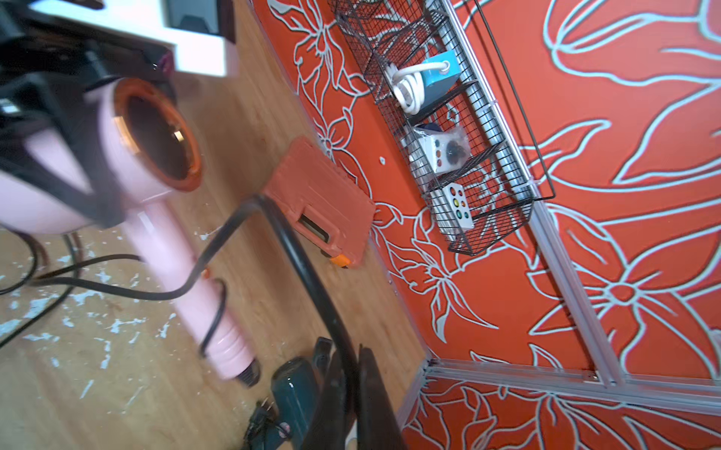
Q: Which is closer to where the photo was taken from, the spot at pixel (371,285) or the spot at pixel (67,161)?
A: The spot at pixel (67,161).
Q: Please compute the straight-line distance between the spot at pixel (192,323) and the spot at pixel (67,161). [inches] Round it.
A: 6 inches.
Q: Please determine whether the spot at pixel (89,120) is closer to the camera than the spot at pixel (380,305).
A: Yes.
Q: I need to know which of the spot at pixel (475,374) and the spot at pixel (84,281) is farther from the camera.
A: The spot at pixel (475,374).
